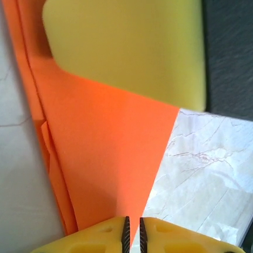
| end effector centering move for the paper @ (106, 152) | Left by 0.010 m, then up by 0.031 m |
| the paper @ (106, 152) depth along approach from the jaw tips | 0.008 m |
